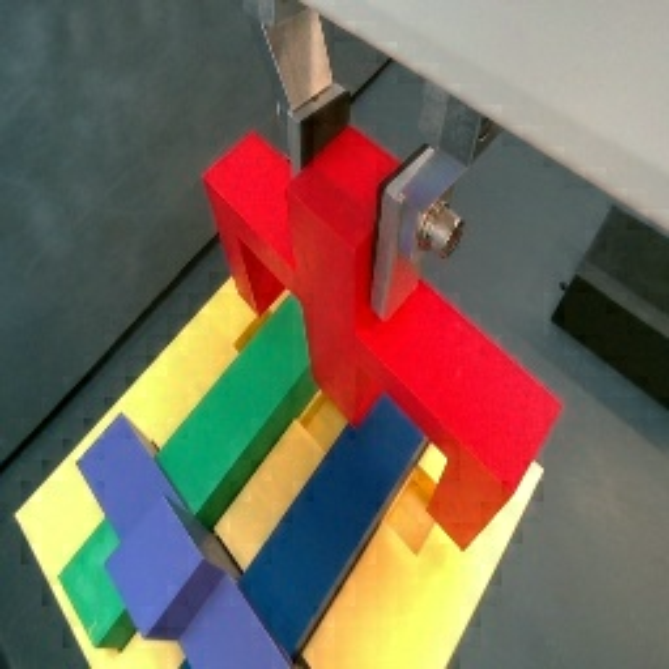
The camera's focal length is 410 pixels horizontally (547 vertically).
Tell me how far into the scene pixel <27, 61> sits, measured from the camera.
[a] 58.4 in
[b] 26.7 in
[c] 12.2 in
c
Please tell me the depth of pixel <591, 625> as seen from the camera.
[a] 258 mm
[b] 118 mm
a
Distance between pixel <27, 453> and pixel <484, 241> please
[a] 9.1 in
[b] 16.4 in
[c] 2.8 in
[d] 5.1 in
b
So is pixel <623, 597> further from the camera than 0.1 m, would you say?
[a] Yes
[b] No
a
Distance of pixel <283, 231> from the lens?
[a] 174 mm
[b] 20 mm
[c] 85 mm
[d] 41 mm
a
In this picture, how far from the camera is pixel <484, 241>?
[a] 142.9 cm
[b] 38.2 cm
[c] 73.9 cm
b
